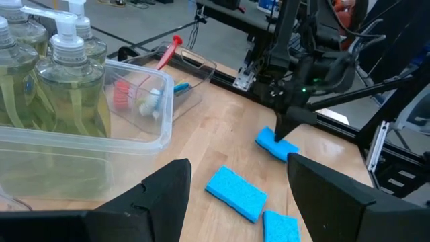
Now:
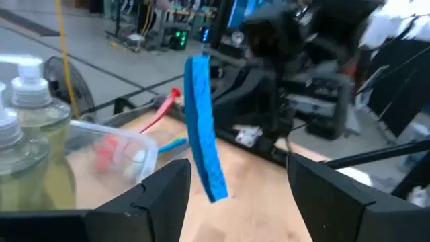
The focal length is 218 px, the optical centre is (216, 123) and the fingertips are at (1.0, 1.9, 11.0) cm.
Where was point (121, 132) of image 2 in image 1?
[142, 68]
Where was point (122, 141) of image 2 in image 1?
[141, 78]
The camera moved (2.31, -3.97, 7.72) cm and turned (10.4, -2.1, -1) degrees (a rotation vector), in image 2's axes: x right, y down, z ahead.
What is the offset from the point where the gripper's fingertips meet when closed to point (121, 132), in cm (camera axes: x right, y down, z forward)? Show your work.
Match in image 1: (142, 68)
Lens distortion: small
With the camera's turn undone = (142, 68) rotated by (-10.4, 2.1, 1) degrees = (153, 108)
Shift in x = 153 - 121 = 32 px
Pixels from centre = 153 - 216 = -63 px
Depth = (focal length * move right - pixels from centre * move ahead) / shift = (218 * 2.31 - (-63) * 7.72) / 32 = (503.58 - (-486.36)) / 32 = 989.94 / 32 = 30.9 cm
Right of the camera = (x - centre x) * depth / focal length = (121 - 216) * 30.9 / 218 = -13.5 cm
Down from the camera = (y - centre y) * depth / focal length = (132 - 123) * 30.9 / 218 = 1.3 cm
Offset = (right, down, depth) - fingertips = (-13.5, 1.3, 30.9) - (1.0, 1.9, 11.0) = (-14.5, -0.6, 19.9) cm
Would the fingertips close on that exact spot? no
